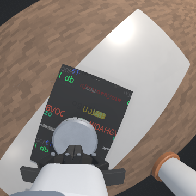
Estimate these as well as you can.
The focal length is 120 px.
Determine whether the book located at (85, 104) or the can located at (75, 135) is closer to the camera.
The can.
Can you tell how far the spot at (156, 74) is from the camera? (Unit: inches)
Approx. 10.7 in.
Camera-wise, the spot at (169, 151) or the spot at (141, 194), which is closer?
The spot at (169, 151).
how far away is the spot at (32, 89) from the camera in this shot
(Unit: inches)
Approx. 9.4 in.
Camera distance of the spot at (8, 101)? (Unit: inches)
Approx. 9.1 in.
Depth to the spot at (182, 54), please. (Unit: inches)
Approx. 11.2 in.
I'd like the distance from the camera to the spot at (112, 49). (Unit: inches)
Approx. 10.2 in.
